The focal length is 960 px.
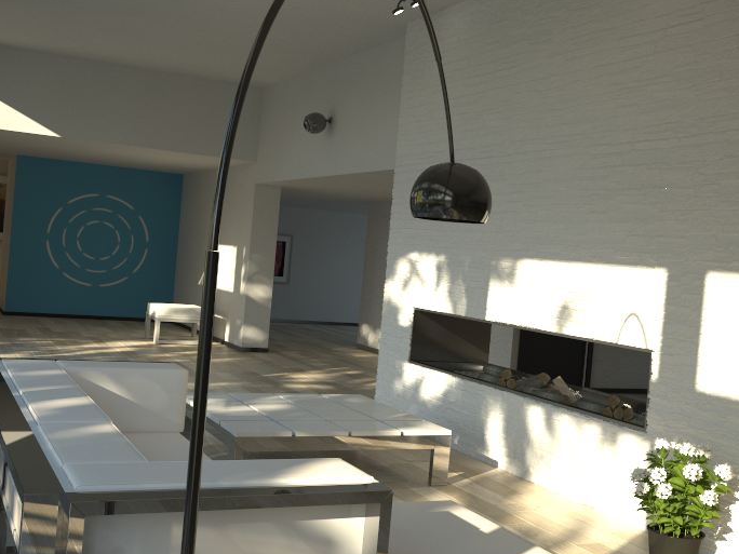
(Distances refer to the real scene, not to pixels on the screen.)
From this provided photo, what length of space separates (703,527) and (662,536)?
0.45 meters

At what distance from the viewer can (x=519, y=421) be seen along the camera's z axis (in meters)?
5.66

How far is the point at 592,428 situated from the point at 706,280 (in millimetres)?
1102

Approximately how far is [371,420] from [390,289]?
2.09 m

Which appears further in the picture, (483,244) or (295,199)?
(295,199)

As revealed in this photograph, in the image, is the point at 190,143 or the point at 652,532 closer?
the point at 652,532

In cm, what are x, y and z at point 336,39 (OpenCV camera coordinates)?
(-28, -203, 821)

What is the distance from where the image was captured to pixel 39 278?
13483mm

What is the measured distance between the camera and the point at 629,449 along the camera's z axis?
188 inches

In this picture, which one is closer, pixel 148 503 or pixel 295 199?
pixel 148 503

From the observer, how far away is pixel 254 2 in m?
7.24

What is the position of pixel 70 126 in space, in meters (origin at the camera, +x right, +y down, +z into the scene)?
(-3.14, -1.58, 10.25)

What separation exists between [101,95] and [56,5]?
2424 mm

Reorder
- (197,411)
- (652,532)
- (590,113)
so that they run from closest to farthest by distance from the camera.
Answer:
(197,411)
(652,532)
(590,113)

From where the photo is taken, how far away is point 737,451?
4131 millimetres

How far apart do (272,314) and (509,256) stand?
34.5ft

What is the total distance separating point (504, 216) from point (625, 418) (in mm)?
1453

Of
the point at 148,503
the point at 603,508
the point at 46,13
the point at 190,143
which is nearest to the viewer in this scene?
the point at 148,503

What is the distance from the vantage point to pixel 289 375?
30.9 ft

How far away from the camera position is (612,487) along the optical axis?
16.0ft

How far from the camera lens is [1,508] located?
281 centimetres

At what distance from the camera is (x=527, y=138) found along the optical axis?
19.0 ft

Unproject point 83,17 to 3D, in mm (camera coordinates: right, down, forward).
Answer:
(-2441, -2220, 8314)
